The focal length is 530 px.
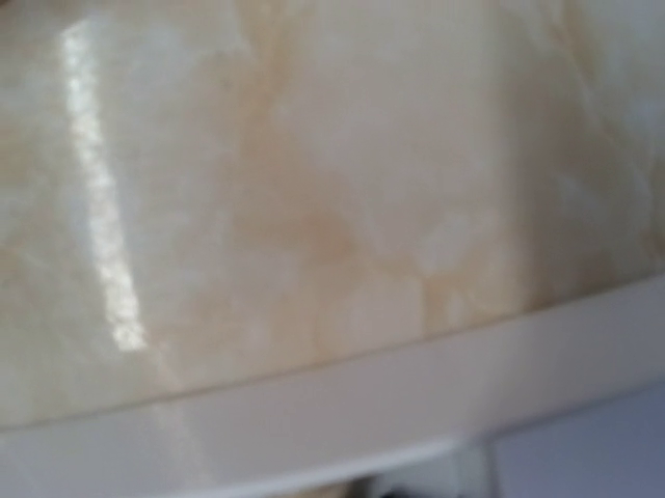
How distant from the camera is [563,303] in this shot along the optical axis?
0.090m

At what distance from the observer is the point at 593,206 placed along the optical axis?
87mm

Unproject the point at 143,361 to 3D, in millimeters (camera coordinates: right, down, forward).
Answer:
(-33, 20, 91)

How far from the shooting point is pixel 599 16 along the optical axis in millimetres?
82

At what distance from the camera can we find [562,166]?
86mm

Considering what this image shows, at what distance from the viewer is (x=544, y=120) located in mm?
85

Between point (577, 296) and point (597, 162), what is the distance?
24 mm

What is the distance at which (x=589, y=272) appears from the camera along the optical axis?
89mm

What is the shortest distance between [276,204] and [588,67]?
0.059 metres

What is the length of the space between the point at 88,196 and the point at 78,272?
0.54 inches

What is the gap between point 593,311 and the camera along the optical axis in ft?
0.285

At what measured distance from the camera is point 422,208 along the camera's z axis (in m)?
0.087

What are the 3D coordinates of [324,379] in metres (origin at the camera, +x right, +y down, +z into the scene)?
(0.000, 0.022, 0.089)

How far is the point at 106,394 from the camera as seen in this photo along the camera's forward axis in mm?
92

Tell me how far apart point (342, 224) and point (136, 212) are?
3.5 centimetres

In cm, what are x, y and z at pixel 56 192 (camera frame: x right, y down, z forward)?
(-4.8, -1.0, 8.7)

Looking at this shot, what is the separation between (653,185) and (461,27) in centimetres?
4.5

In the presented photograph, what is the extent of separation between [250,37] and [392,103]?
26 millimetres
